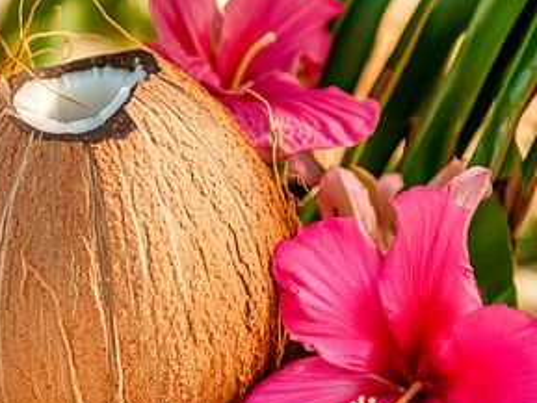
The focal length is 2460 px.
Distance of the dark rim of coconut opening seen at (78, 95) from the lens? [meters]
0.761 meters.
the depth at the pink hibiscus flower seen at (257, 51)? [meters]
0.806 meters.
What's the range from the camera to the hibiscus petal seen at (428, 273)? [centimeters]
73.1 centimeters.
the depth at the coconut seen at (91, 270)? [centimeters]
71.9 centimeters.
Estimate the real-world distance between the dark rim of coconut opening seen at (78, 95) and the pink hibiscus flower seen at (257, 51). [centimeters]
7.4 centimeters.
